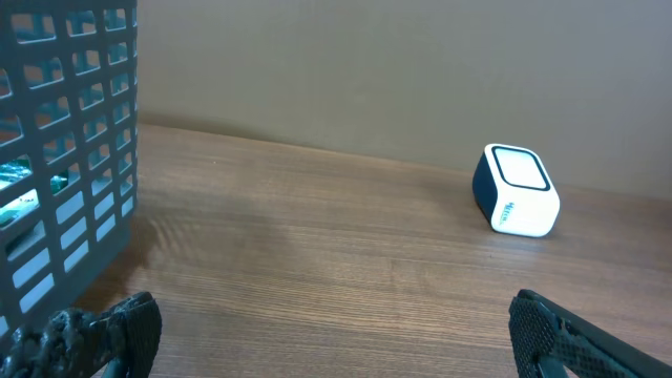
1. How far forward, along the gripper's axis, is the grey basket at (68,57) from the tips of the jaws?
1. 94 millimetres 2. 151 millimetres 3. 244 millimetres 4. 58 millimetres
2
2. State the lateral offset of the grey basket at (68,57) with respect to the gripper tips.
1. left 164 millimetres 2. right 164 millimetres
1
